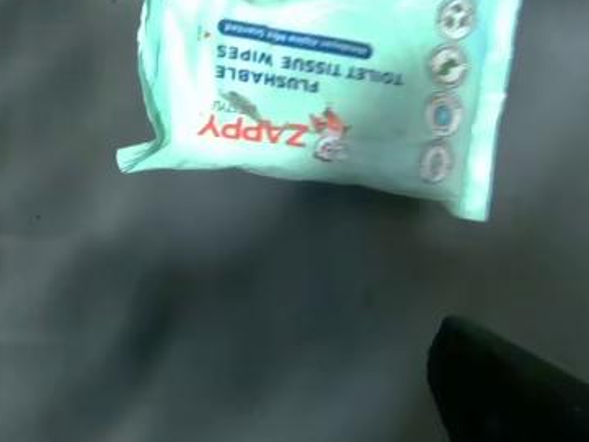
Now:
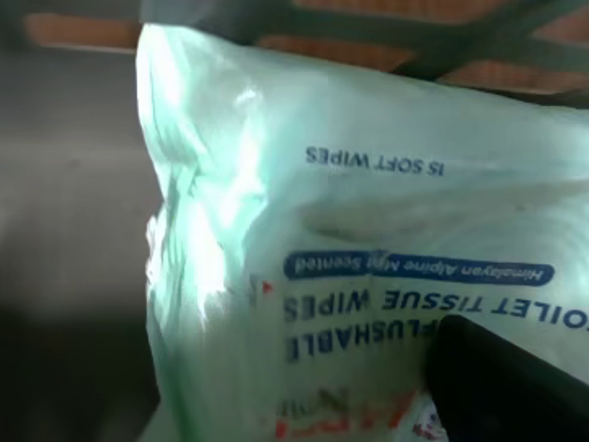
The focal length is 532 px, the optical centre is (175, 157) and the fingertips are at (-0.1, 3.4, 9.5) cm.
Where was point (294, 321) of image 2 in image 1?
[223, 57]
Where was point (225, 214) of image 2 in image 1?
out of view
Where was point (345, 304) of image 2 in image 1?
[257, 57]
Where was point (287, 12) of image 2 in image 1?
out of view
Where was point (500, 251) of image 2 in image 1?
[338, 31]
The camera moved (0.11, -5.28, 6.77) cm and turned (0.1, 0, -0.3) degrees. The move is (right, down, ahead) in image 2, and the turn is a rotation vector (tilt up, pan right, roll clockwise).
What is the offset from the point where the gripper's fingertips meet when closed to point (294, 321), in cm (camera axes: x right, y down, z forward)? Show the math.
Same point in image 1: (223, 57)
Lens distortion: small
With the camera's turn undone = (223, 57) rotated by (-0.1, 0, 0.3) degrees = (224, 58)
Shift in y = 58 - 321 = -263 px
Pixels from centre = 58 - 157 = -99 px
Depth = (focal length × move down - pixels from centre × move ahead) / shift = (532 × (-5.28) - (-99) × 6.77) / (-263) = (-2808.96 - (-670.23)) / (-263) = -2138.73 / (-263) = 8.1 cm
Right of the camera = (x - centre x) × depth / focal length = (294 - 175) × 8.1 / 532 = 1.8 cm
Down from the camera = (y - centre y) × depth / focal length = (321 - 157) × 8.1 / 532 = 2.5 cm
Offset = (right, down, depth) - fingertips = (1.8, 2.5, 8.1) - (-0.1, 3.4, 9.5) = (1.9, -0.9, -1.4) cm
Between the fingers? maybe
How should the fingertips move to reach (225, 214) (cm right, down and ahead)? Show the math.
Same point in image 1: out of view, so can't triangulate
Depth ≈ 8.1 cm
Right of the camera = (x - centre x) × depth / focal length = (225 - 175) × 8.1 / 532 = 0.8 cm
Down from the camera = (y - centre y) × depth / focal length = (214 - 157) × 8.1 / 532 = 0.9 cm
Offset = (right, down, depth) - fingertips = (0.8, 0.9, 8.1) - (-0.1, 3.4, 9.5) = (0.9, -2.5, -1.4) cm
Between the fingers? no
